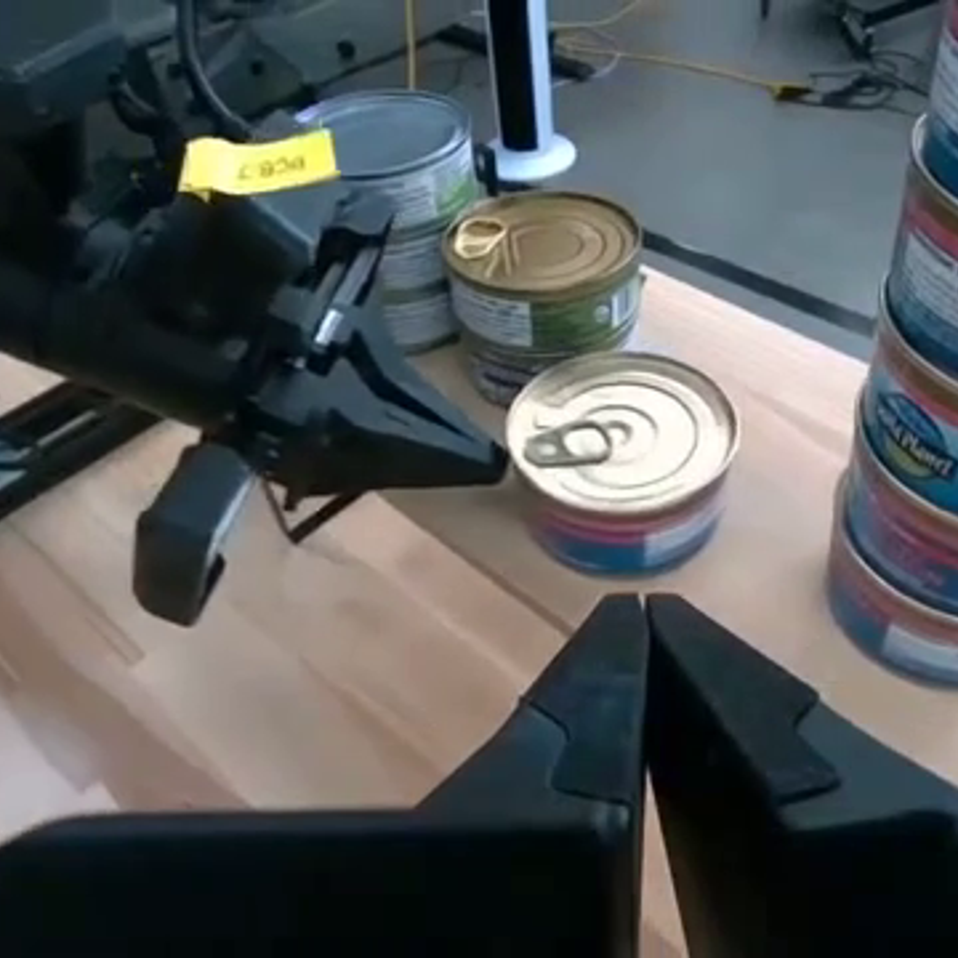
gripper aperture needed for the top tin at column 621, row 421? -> It's about 3.4 inches across.
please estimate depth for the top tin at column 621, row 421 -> Roughly 12.9 inches from the viewpoint.
